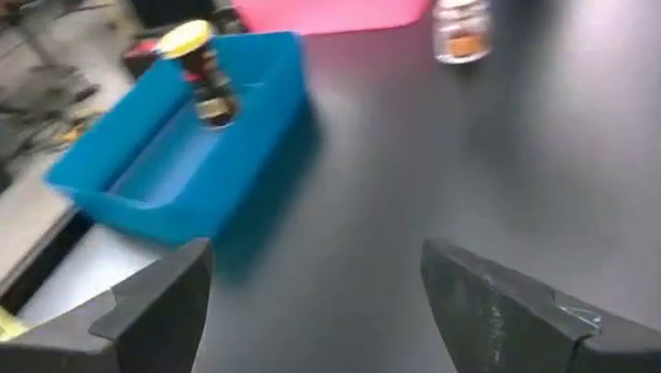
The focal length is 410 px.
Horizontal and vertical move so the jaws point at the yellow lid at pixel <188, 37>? 10.4 cm to the left, 5.1 cm up
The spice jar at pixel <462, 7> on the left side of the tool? no
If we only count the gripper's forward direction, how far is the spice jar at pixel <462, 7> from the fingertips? roughly 32.5 cm
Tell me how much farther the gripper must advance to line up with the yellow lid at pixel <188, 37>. roughly 34.0 cm
